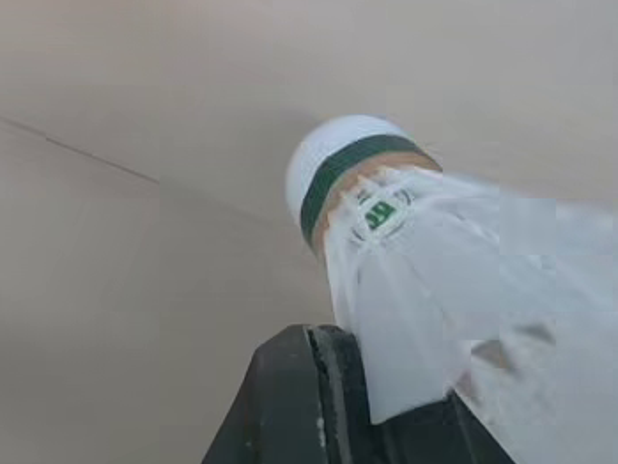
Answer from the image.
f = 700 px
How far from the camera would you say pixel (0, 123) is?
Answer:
About 5.5 inches from the camera.
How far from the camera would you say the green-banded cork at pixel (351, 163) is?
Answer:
About 4.2 inches from the camera.
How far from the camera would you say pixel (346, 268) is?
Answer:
About 3.7 inches from the camera.
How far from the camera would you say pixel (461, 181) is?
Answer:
About 4.4 inches from the camera.
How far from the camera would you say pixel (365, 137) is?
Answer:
About 4.4 inches from the camera.
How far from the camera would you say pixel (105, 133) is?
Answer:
About 5.5 inches from the camera.
